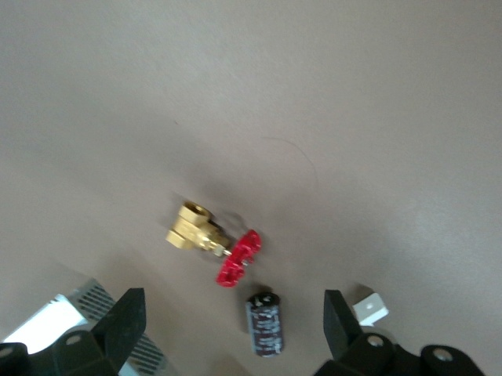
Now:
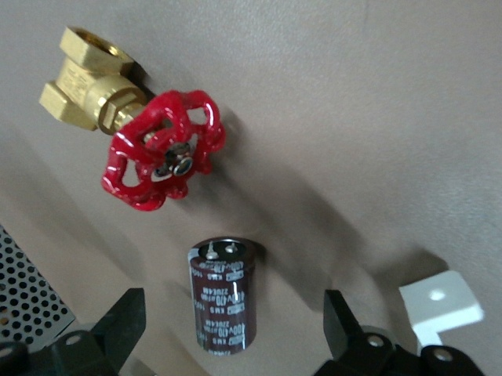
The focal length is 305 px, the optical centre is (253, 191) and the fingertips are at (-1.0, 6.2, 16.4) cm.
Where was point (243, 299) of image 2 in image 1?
[278, 324]
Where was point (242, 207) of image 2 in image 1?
[268, 276]
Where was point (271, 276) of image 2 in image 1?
[287, 310]
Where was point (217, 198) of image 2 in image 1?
[255, 274]
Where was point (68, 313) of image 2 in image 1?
[164, 356]
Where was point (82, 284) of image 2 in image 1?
[174, 335]
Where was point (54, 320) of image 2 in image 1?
[156, 365]
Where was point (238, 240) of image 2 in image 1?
[268, 293]
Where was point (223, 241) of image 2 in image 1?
[262, 295]
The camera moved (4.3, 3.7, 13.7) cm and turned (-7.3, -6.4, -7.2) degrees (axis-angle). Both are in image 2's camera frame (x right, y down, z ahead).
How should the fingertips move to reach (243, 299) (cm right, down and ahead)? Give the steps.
Same point in image 1: (278, 324)
Lens distortion: small
Corrected for the turn = (278, 324) rotated by (7.3, 6.4, 7.2) degrees = (297, 285)
Shift in x = 297 − 243 = 54 px
Pixels from centre = 297 − 253 = 44 px
Depth = (focal length × move right − pixels from centre × move ahead) / shift = (305 × 4.3 − 44 × 13.7) / 54 = (1311.5 − 602.8) / 54 = 708.7 / 54 = 13.1 cm
Right of the camera = (x − centre x) × depth / focal length = (243 − 253) × 13.1 / 305 = -0.4 cm
Down from the camera = (y − centre y) × depth / focal length = (299 − 191) × 13.1 / 305 = 4.6 cm
Offset = (right, down, depth) − fingertips = (-0.4, 4.6, 13.1) − (-1.0, 6.2, 16.4) = (0.6, -1.6, -3.3) cm
Between the fingers? no
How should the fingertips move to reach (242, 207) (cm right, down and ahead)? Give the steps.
Same point in image 1: (268, 276)
Lens distortion: small
Corrected for the turn = (268, 276) rotated by (7.3, 6.4, 7.2) degrees = (293, 239)
Shift in x = 293 − 242 = 51 px
Pixels from centre = 293 − 253 = 40 px
Depth = (focal length × move right − pixels from centre × move ahead) / shift = (305 × 4.3 − 40 × 13.7) / 51 = (1311.5 − 548) / 51 = 763.5 / 51 = 15.0 cm
Right of the camera = (x − centre x) × depth / focal length = (242 − 253) × 15.0 / 305 = -0.5 cm
Down from the camera = (y − centre y) × depth / focal length = (207 − 191) × 15.0 / 305 = 0.8 cm
Offset = (right, down, depth) − fingertips = (-0.5, 0.8, 15.0) − (-1.0, 6.2, 16.4) = (0.5, -5.4, -1.4) cm
Between the fingers? no
